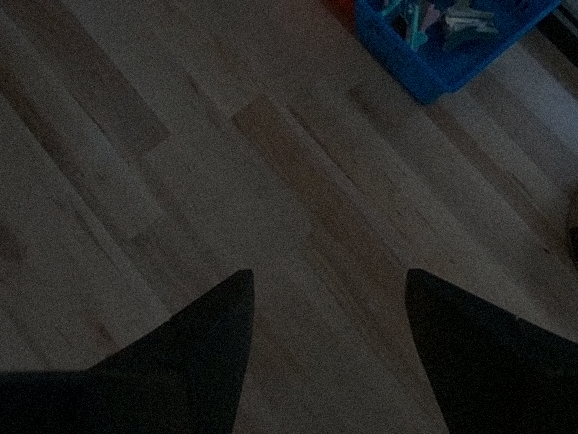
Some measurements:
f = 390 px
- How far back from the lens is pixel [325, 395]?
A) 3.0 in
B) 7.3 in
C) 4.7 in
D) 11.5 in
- D) 11.5 in
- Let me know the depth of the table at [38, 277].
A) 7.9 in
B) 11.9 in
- B) 11.9 in
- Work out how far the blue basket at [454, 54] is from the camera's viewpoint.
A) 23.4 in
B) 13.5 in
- B) 13.5 in
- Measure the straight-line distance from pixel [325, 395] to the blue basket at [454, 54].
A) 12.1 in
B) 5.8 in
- A) 12.1 in
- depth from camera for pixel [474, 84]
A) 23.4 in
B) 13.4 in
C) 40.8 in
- B) 13.4 in
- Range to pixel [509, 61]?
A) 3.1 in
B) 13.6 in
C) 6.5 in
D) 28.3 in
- B) 13.6 in
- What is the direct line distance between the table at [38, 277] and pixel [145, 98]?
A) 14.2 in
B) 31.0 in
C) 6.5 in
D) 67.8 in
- C) 6.5 in
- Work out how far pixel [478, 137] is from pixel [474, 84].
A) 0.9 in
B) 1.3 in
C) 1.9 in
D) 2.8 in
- C) 1.9 in
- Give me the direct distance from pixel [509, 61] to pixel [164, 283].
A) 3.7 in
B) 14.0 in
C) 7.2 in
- B) 14.0 in
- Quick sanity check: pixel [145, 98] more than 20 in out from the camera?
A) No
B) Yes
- A) No
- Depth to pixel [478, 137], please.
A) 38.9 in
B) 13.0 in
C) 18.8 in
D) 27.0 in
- B) 13.0 in
